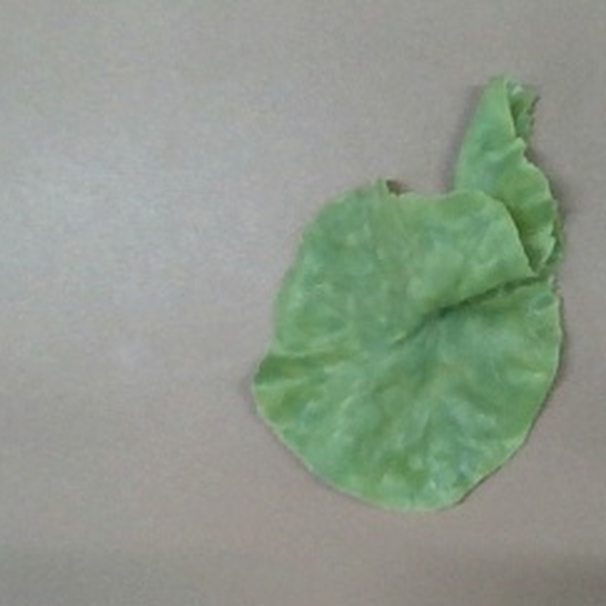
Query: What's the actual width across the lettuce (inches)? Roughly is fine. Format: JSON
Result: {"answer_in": 4}
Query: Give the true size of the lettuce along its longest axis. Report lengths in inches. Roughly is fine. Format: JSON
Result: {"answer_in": 6}
